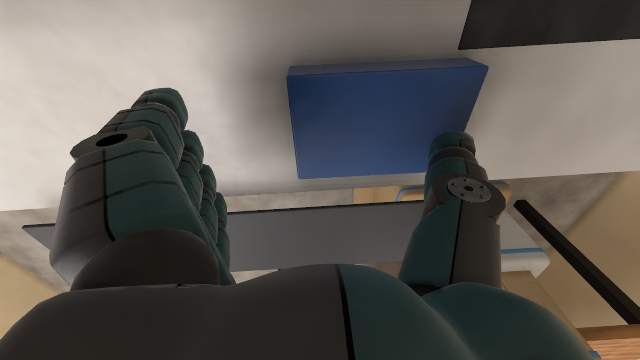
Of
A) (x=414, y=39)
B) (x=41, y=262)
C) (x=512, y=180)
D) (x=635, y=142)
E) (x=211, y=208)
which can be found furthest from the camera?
(x=41, y=262)

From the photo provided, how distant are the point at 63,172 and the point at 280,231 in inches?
8.82

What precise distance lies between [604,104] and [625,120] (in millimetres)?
37

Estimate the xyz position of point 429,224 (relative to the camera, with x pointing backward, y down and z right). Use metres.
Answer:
(-0.100, 0.019, 0.047)

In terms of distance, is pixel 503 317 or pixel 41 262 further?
pixel 41 262

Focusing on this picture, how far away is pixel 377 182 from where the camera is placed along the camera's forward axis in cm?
25.7

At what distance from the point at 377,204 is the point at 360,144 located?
0.260 ft

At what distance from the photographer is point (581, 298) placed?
1.51m

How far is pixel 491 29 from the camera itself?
0.17 meters

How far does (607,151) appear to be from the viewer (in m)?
0.24

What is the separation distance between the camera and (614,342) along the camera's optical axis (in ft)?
2.59

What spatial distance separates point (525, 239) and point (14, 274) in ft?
8.99

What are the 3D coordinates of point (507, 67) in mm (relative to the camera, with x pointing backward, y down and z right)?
(-187, -91, 151)

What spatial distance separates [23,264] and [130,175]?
2528mm

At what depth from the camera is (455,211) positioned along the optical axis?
10.0 cm

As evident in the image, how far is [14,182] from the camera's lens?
0.24m

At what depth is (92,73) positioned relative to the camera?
17.8 cm

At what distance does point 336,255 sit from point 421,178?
0.14 meters

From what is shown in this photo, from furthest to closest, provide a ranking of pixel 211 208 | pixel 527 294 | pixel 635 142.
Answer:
pixel 527 294 → pixel 635 142 → pixel 211 208

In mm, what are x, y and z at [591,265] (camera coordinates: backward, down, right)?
(-1037, 382, 1214)

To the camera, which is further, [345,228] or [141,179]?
[345,228]

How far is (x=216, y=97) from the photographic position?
193mm

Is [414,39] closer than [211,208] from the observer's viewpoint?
No
